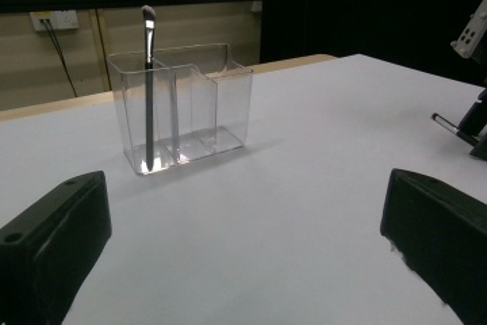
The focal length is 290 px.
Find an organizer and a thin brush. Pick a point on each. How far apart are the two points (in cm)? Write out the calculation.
Organizer: at (200, 81), depth ≈ 26.3 cm
Thin brush: at (152, 29), depth ≈ 27.8 cm
Difference across the image ≈ 7.2 cm
Depth difference = 27.8 − 26.3 = 1.5 cm
Total distance = √(difference across the image² + depth difference²) = √(7.2² + 1.5²) = 7.4 cm
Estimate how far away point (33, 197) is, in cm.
25.9
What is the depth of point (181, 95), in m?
0.261
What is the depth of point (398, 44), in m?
1.095
